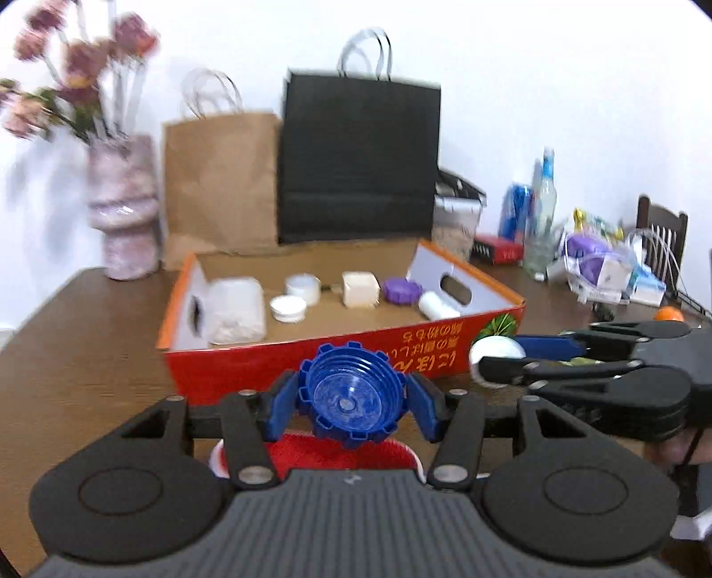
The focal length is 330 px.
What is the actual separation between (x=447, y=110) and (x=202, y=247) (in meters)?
0.532

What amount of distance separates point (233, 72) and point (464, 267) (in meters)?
0.503

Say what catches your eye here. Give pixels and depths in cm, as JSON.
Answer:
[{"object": "beige block", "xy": [359, 289], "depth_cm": 41.6}, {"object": "brown paper bag", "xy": [223, 178], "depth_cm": 48.3}, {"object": "white lid", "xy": [496, 351], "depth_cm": 21.5}, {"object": "black bag", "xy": [361, 156], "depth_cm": 48.0}, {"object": "white container", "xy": [236, 309], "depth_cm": 33.6}, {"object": "red cardboard box", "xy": [401, 351], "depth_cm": 26.5}]

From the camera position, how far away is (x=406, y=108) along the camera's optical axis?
0.459 m

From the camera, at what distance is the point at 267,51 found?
45.3cm

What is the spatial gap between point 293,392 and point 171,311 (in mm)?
177

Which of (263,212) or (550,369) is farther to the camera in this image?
(263,212)

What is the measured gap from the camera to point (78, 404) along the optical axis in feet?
0.710

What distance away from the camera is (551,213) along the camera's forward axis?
26.03 inches

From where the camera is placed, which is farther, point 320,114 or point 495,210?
point 495,210

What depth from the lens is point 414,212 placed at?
0.535m

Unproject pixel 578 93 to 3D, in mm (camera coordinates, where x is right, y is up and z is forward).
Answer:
(581, 529, 592)

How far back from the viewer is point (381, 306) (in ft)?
1.420

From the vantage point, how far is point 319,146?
0.461m

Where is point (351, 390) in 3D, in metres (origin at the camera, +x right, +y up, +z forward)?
(-0.002, -0.044, 0.151)

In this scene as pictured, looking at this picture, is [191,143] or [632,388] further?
[191,143]

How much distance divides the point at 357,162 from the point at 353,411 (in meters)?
0.426

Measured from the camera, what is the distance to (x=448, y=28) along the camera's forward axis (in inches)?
19.21
